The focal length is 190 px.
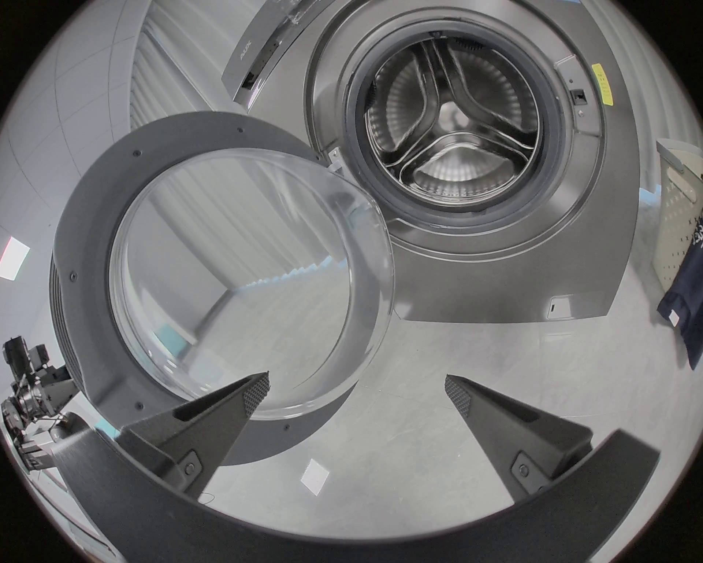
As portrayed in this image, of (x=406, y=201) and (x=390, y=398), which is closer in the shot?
(x=406, y=201)

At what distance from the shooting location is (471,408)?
7.2 centimetres

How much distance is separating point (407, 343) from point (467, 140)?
613mm

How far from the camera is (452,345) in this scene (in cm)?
47.5

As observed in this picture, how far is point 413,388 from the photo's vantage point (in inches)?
17.83

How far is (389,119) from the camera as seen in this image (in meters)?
0.45

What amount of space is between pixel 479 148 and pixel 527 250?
331 mm

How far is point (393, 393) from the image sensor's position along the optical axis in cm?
47.5

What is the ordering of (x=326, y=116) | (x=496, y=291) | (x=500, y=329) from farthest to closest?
(x=500, y=329), (x=496, y=291), (x=326, y=116)

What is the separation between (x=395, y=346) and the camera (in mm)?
591

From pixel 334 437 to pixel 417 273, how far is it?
0.52 metres

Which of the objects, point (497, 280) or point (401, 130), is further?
point (401, 130)

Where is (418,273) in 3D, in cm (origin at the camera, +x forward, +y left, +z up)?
(43.2, -15.6, 1.8)

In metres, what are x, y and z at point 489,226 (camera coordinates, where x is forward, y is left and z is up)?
(0.270, -0.230, 0.092)

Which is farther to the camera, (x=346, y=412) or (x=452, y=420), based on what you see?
(x=346, y=412)

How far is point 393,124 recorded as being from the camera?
0.46 meters

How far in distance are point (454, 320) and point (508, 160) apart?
47.3 centimetres

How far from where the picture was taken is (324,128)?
27.6 centimetres

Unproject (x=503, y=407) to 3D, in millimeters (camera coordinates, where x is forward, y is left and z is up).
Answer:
(54, -61, -50)

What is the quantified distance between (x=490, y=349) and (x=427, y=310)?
20.1cm

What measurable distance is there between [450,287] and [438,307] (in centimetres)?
9.1

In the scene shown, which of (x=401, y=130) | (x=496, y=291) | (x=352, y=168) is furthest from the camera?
(x=401, y=130)

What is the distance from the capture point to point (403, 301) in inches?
21.29
